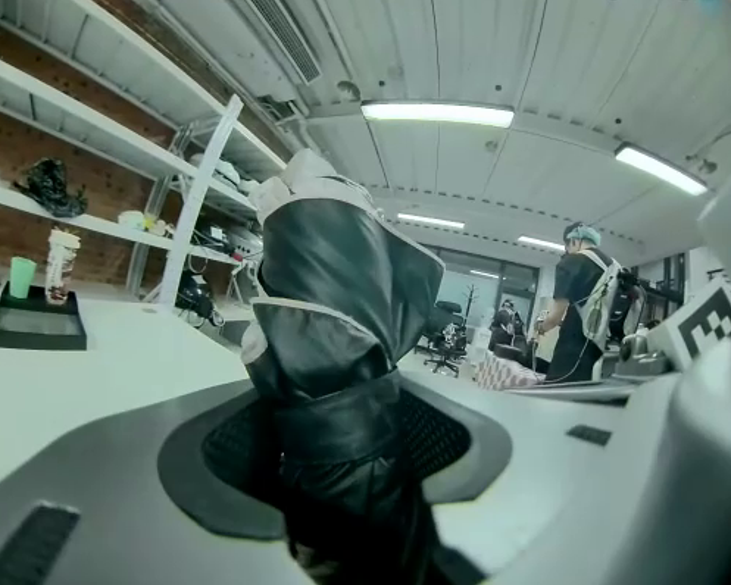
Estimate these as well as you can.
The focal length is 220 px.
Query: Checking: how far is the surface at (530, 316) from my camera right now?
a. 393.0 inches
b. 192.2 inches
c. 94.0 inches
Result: b
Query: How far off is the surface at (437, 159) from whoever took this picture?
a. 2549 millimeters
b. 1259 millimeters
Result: a
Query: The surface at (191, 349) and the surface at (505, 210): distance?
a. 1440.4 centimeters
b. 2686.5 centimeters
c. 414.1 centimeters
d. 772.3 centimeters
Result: c
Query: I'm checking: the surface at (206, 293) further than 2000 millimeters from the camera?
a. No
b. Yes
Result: a
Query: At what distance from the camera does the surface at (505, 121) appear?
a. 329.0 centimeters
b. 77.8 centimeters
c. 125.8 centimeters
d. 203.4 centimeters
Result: c
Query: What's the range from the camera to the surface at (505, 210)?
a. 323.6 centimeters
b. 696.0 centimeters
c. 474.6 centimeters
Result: a
